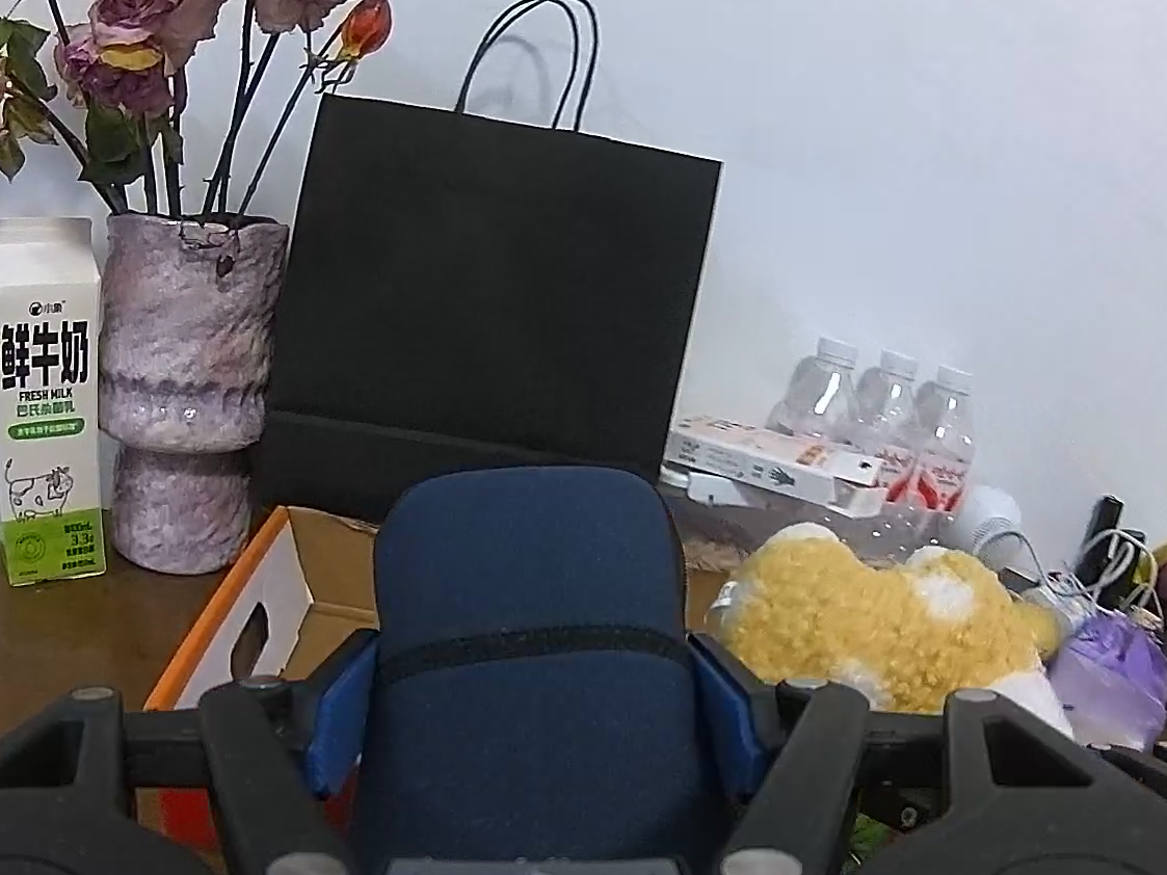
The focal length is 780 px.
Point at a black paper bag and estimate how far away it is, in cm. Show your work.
Pixel: (489, 305)
Endpoints: (280, 293), (682, 368)
Size in pixels = √((682 − 280)² + (368 − 293)²) = 409 px
Actual size ≈ 25.4 cm
Depth = focal length × actual size ÷ size in pixels = 780 × 25.4 ÷ 409 = 48.4 cm
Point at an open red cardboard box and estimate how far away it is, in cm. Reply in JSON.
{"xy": [228, 656], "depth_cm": 34.2}
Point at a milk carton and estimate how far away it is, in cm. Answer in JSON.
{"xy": [45, 397], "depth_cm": 41.0}
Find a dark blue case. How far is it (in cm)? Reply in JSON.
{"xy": [529, 647], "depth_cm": 12.8}
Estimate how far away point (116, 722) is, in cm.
8.4
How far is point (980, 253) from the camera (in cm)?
59.5
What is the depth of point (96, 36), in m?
0.302
